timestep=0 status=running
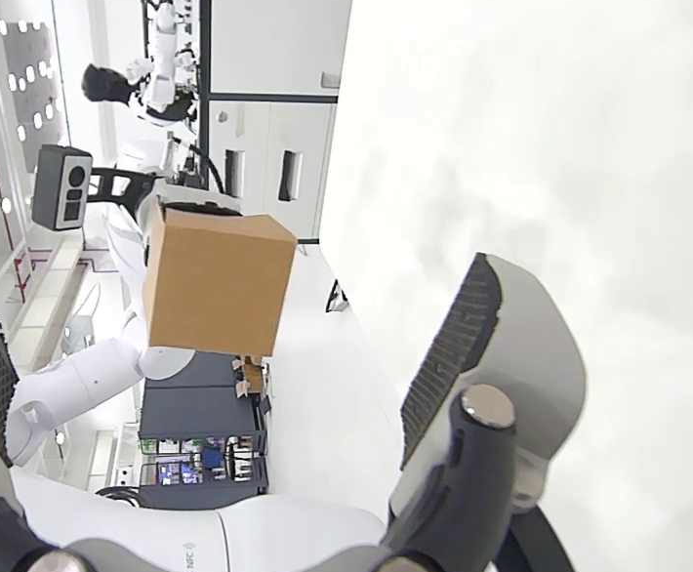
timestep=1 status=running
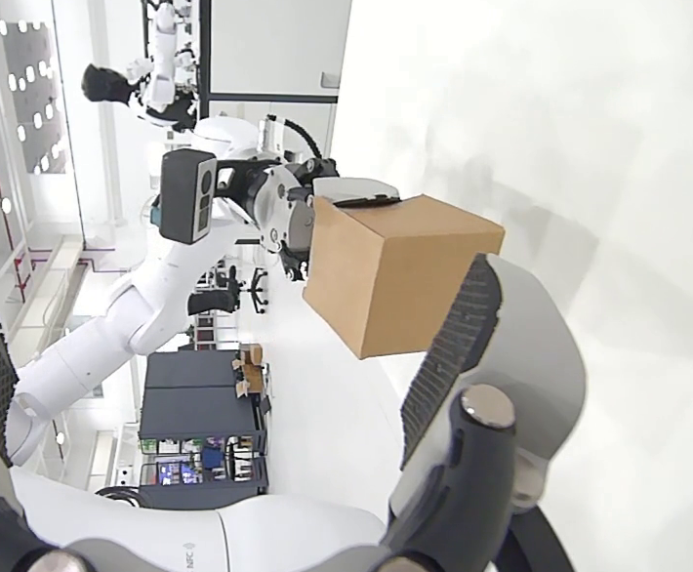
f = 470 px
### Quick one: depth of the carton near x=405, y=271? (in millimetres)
Roughly 280 mm

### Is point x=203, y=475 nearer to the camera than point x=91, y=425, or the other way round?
Point x=203, y=475

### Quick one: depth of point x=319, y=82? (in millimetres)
Roughly 940 mm

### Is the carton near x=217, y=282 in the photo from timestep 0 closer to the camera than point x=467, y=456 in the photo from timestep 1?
No

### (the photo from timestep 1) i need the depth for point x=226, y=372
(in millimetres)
Roughly 5100 mm

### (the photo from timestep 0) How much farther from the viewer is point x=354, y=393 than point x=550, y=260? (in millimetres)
Roughly 2449 mm

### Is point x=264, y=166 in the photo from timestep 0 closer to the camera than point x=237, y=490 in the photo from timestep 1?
Yes

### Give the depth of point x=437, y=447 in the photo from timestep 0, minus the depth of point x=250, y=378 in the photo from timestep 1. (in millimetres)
-4694 mm

